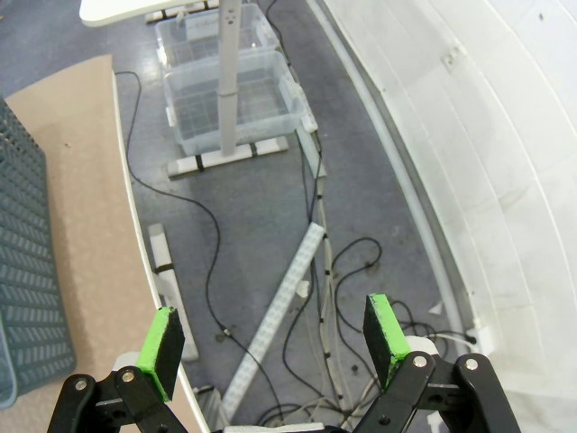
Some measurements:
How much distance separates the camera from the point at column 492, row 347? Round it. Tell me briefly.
Close to 112 centimeters.

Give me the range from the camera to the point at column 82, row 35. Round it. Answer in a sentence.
I'd estimate 141 centimeters.

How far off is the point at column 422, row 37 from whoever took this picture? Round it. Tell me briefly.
About 105 centimeters.

